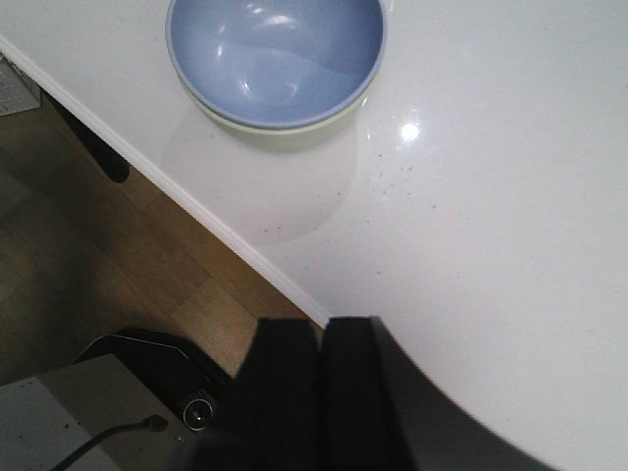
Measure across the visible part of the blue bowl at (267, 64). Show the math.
True span ≈ 12.7 cm
Endpoints: (174, 64), (379, 64)
Apparent span = 379 - 174 = 205 px
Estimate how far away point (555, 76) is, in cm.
38.1
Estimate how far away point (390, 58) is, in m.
0.389
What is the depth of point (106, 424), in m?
0.700
